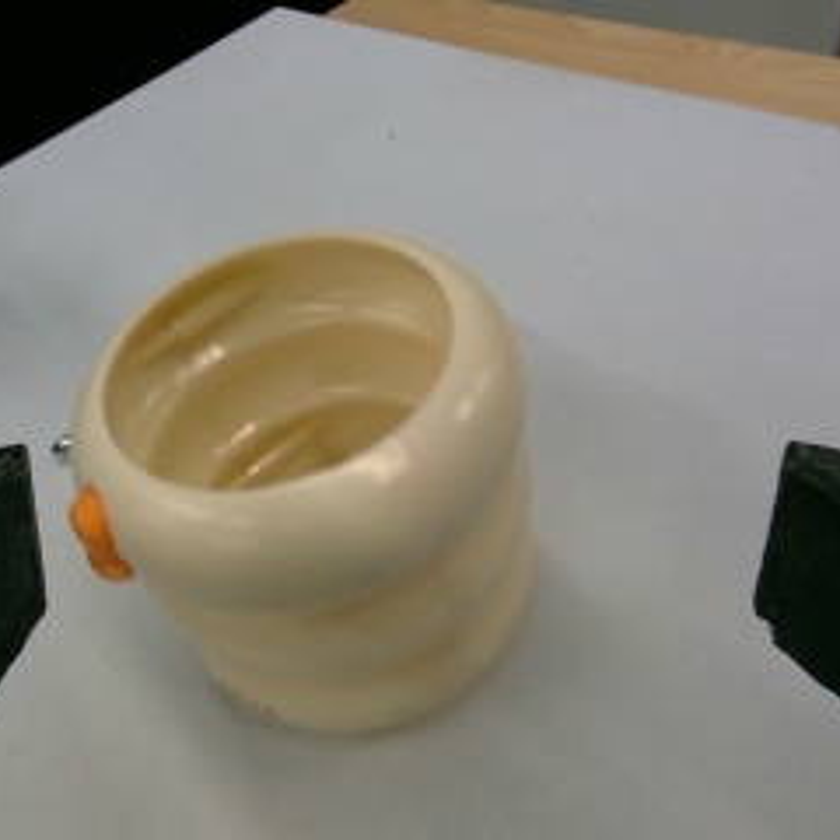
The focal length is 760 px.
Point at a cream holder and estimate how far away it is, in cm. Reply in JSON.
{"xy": [348, 540], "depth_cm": 13.4}
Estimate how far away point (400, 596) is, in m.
0.154
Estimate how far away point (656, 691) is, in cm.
19.4
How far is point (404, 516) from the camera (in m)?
0.135
